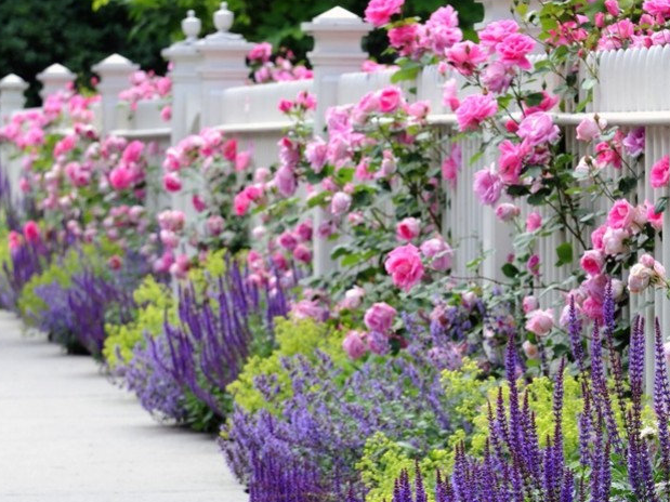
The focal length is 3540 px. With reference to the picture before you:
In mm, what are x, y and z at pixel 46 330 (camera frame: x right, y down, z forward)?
(-1816, 500, 22281)

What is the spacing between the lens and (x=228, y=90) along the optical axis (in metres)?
20.3

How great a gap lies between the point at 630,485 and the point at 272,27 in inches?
849

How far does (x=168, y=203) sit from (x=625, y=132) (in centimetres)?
1247

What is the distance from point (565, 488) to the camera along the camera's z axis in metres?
7.09

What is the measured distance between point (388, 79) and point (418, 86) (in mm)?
420

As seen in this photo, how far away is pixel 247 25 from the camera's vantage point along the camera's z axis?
30.0 m

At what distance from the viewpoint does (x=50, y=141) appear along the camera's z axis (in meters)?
27.7

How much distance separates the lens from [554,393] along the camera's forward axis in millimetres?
7768

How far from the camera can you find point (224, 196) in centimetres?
1968

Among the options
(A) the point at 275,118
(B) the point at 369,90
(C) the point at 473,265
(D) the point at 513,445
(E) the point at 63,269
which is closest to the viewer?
(D) the point at 513,445

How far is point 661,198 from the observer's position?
10.00 metres

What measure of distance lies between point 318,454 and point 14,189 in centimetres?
2276

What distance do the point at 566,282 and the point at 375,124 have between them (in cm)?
304

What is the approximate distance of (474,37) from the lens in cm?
2351

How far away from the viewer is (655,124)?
400 inches

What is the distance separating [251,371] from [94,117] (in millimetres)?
13595

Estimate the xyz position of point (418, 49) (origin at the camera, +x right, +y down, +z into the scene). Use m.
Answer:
(0.32, -0.78, 13.72)

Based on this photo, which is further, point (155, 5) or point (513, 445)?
point (155, 5)

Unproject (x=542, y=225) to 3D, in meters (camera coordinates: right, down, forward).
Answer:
(0.67, -0.08, 11.38)

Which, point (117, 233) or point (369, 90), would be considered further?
point (117, 233)

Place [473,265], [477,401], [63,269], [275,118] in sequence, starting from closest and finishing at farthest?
[477,401] < [473,265] < [275,118] < [63,269]

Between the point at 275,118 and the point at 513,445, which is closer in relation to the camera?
the point at 513,445
